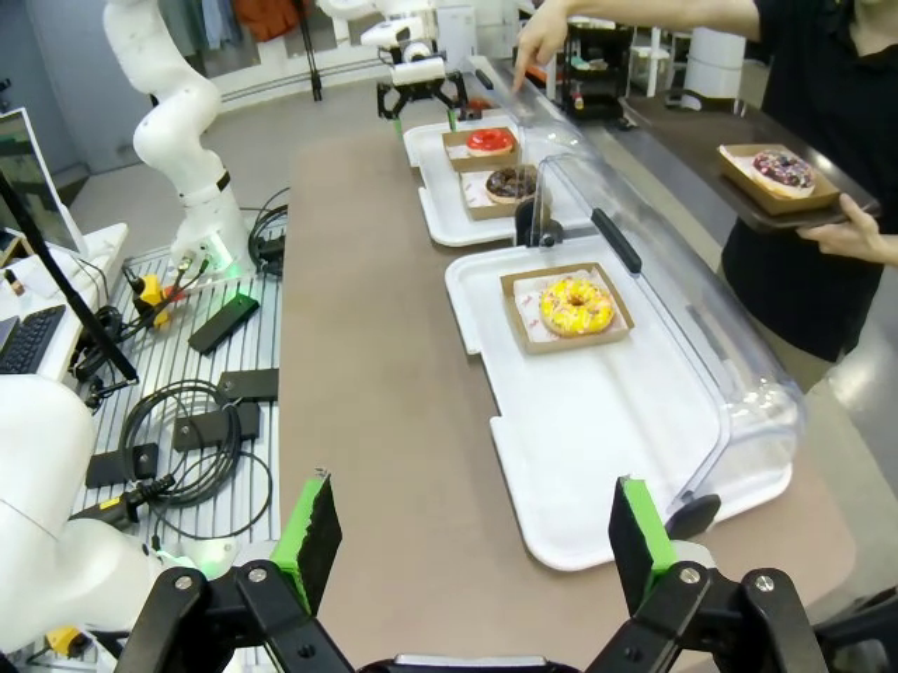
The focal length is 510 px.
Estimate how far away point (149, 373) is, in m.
0.854
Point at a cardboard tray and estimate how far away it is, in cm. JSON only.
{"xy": [456, 139], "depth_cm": 100.7}
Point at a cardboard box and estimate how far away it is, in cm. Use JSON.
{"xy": [612, 335], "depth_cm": 60.4}
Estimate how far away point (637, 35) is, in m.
2.936
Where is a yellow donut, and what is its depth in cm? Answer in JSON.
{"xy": [575, 309], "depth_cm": 62.2}
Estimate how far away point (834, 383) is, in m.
1.532
